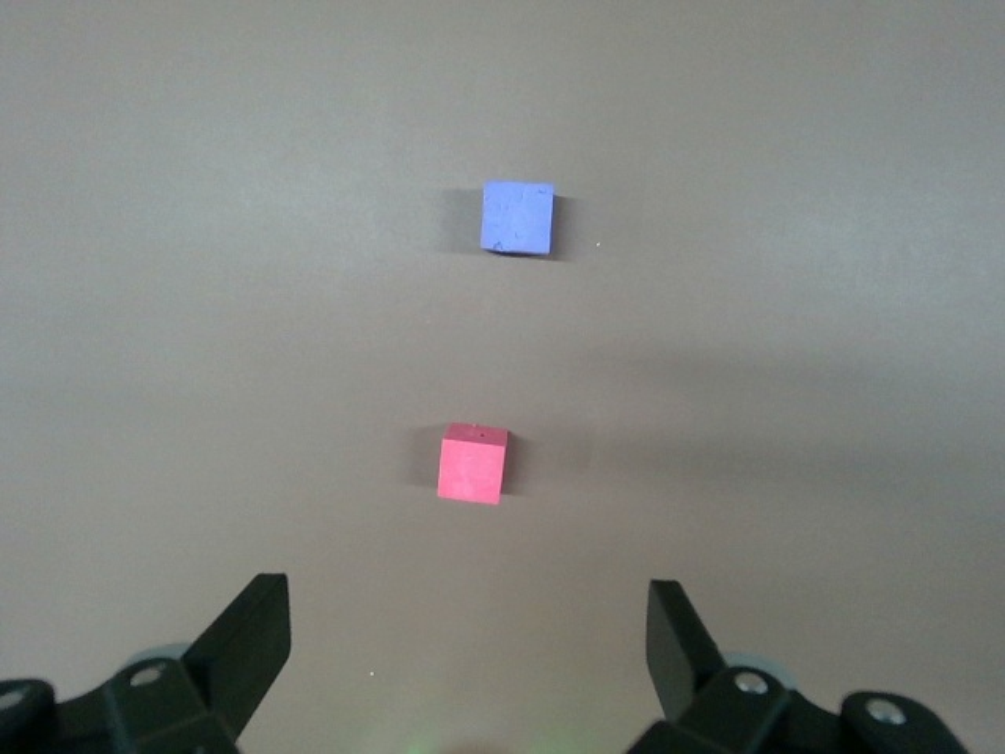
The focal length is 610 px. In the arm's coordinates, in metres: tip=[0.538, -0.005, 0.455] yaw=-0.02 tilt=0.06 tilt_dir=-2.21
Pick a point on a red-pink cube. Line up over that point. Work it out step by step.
Red-pink cube: pixel (471, 465)
Where the gripper would land: (514, 381)
Error right in the image ≈ -0.040 m
Error up in the image ≈ -0.073 m
Image right, in the arm's axes = (cos(yaw), sin(yaw)) = (cos(-0.02), sin(-0.02)) = (1.000, -0.020)
Image up, in the arm's axes = (-sin(yaw), cos(yaw)) = (0.020, 1.000)
Move = error right * image right + error up * image up = -0.040 * (1.000, -0.020) + (-0.073) * (0.020, 1.000) = (-0.041, -0.072) m
Goal = tip + move = (0.538, -0.005) + (-0.041, -0.072) = (0.497, -0.077) m
Distance to move = sqrt((-0.041)^2 + (-0.072)^2) = 0.083 m
Lined up to begin with (within 0.02 m)? 0.083 >= 0.02, so no
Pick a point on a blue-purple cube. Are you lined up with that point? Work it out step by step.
Blue-purple cube: pixel (515, 217)
Where the gripper would land: (514, 381)
Error right in the image ≈ 0.005 m
Error up in the image ≈ 0.154 m
Image right, in the arm's axes = (cos(yaw), sin(yaw)) = (cos(-0.02), sin(-0.02)) = (1.000, -0.020)
Image up, in the arm's axes = (-sin(yaw), cos(yaw)) = (0.020, 1.000)
Move = error right * image right + error up * image up = 0.005 * (1.000, -0.020) + 0.154 * (0.020, 1.000) = (0.008, 0.154) m
Goal = tip + move = (0.538, -0.005) + (0.008, 0.154) = (0.546, 0.149) m
Distance to move = sqrt(0.008^2 + 0.154^2) = 0.154 m
Lined up (within 0.02 m)? 0.154 >= 0.02, so no
